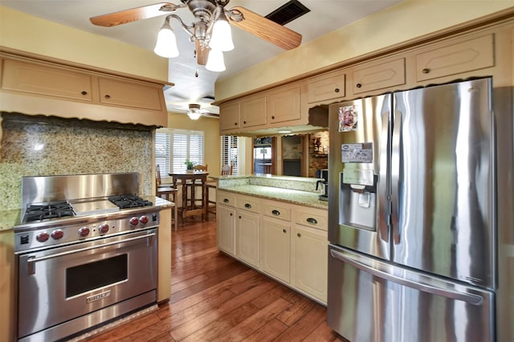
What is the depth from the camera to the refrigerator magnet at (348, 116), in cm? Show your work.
Edges: (348, 105), (348, 131)
Real size across the line of sight ~ 19.2 cm
Apparent size = 131 - 105 = 26 px
Focal length ~ 240 px
Distance from the camera = focal length * real size / apparent size = 240 * 19.2 / 26 = 177.2 cm
